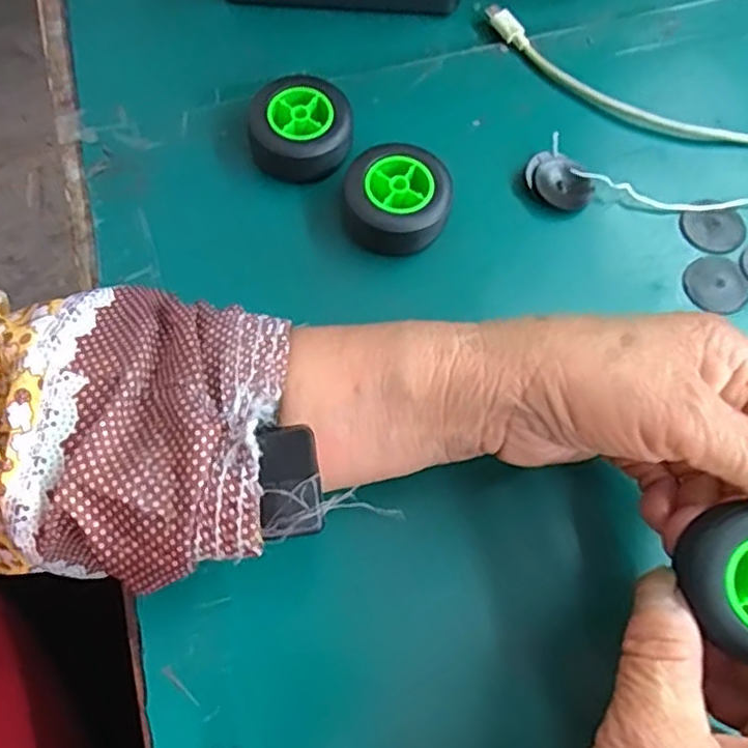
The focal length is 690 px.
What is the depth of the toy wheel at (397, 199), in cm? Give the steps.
Edge pixels: (397, 143), (397, 257)
Physical span ≈ 5.2 cm
Span in pixels = 257 - 143 = 114 px
Depth = focal length × physical span / span in pixels = 690 × 5.2 / 114 = 31.5 cm
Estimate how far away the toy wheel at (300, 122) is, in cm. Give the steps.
Edge pixels: (300, 74), (300, 183)
Physical span ≈ 5.2 cm
Span in pixels = 183 - 74 = 109 px
Depth = focal length × physical span / span in pixels = 690 × 5.2 / 109 = 32.9 cm
